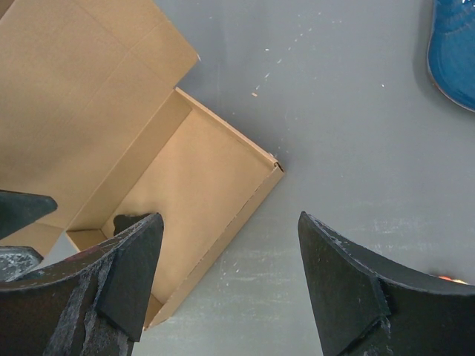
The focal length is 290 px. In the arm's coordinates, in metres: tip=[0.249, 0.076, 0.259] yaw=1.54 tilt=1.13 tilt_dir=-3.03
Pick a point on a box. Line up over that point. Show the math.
Box: pixel (101, 135)
Spot straight below the gripper: (288, 238)
Error right in the image ≈ -0.219 m
Error up in the image ≈ 0.126 m
Image right, in the arm's axes = (cos(yaw), sin(yaw)) = (cos(1.54), sin(1.54)) = (0.031, 1.000)
Image up, in the arm's axes = (-sin(yaw), cos(yaw)) = (-1.000, 0.031)
Move = error right × image right + error up × image up = -0.219 × (0.031, 1.000) + 0.126 × (-1.000, 0.031) = (-0.133, -0.215) m
Goal = tip + move = (0.249, 0.076) + (-0.133, -0.215) = (0.116, -0.139) m
Length of the move = √((-0.133)² + (-0.215)²) = 0.253 m
Lined up already (within 0.02 m)? 0.253 ≥ 0.02, so no
